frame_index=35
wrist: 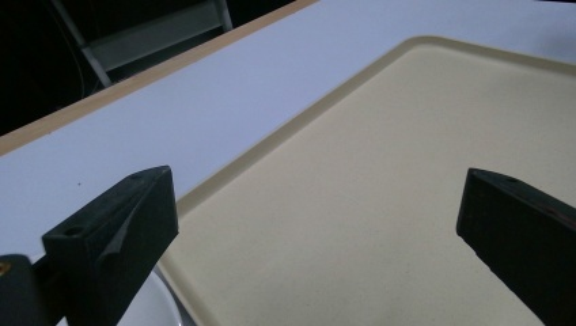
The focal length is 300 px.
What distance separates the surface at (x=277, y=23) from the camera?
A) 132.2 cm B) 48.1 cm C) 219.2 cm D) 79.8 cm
B
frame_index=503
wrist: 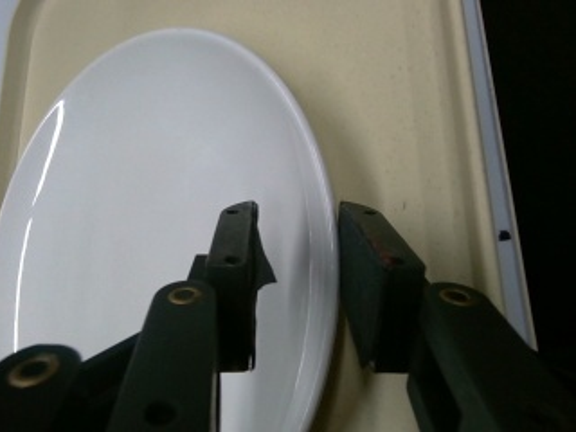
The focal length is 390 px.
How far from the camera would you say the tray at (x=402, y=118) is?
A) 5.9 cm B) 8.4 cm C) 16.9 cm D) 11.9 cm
D
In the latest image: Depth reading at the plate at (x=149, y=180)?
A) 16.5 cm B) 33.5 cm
A
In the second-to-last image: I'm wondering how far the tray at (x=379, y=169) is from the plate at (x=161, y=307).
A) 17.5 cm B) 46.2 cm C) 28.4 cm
A
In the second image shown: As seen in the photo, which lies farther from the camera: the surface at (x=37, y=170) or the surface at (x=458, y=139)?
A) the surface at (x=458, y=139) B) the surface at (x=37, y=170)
B
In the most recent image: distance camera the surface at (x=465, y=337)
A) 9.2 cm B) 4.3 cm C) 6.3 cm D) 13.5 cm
C
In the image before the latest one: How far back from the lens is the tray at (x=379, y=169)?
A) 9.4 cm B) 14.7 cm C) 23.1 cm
C
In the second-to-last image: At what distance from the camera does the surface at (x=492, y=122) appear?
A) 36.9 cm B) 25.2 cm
B
